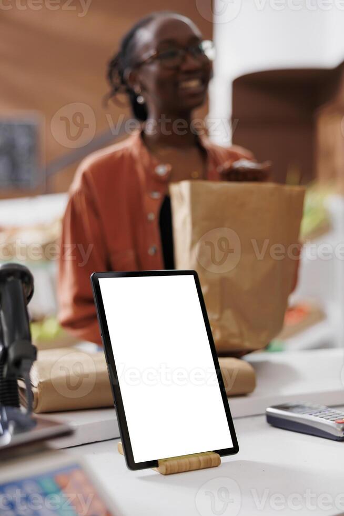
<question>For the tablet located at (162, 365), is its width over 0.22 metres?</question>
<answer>Nope</answer>
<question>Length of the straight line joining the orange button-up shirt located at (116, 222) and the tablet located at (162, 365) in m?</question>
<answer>0.64</answer>
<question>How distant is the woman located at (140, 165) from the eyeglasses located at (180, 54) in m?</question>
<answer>0.24</answer>
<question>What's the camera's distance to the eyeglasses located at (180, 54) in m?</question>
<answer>1.73</answer>
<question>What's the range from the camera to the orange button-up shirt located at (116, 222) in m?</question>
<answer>1.79</answer>
